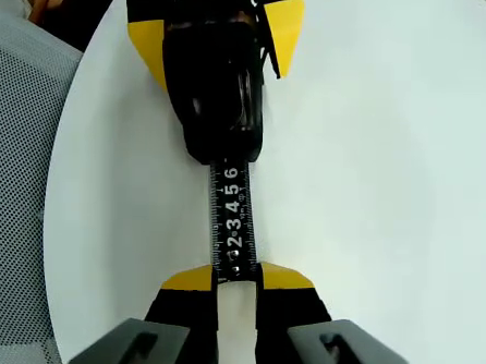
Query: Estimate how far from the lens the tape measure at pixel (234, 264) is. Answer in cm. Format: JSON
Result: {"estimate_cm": 12}
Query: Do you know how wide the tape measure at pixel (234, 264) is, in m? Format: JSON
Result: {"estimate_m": 0.02}
